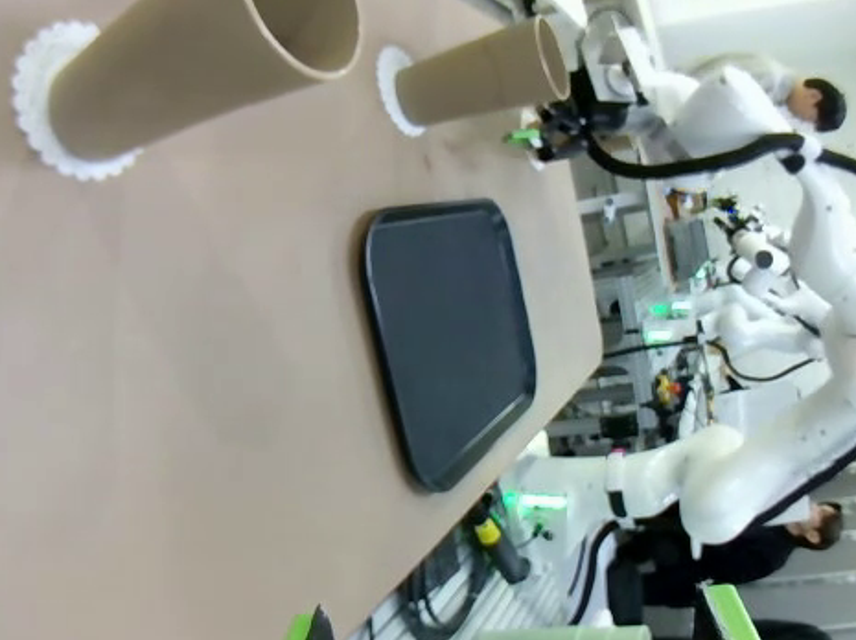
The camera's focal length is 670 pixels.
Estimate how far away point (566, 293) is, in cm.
106.6
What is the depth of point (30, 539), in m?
0.26
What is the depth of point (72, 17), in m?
0.29
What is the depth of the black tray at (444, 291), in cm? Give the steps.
Actual size ≈ 26.3 cm
Opposite edges: (426, 205), (477, 461)
Size in pixels = √((477 - 426)² + (461 - 205)²) = 261 px
Depth = focal length × actual size / size in pixels = 670 × 26.3 / 261 = 67.5 cm
